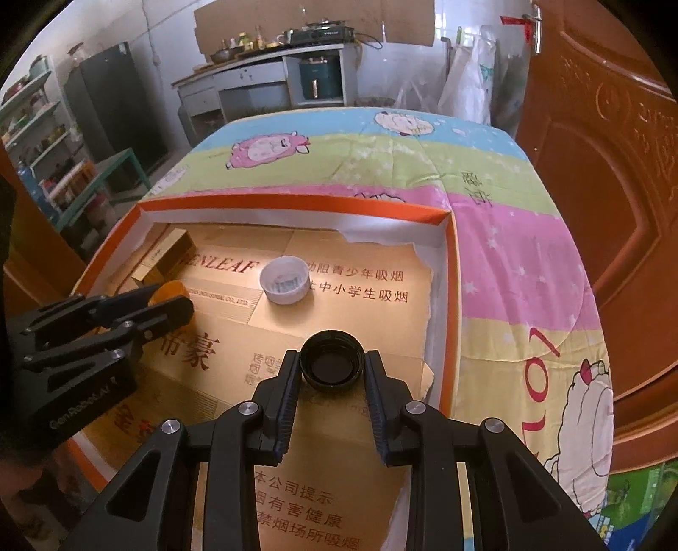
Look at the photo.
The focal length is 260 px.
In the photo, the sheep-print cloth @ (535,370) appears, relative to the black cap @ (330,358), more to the right.
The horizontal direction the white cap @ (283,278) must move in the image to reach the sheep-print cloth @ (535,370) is right.
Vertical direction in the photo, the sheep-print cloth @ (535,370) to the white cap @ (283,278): up.
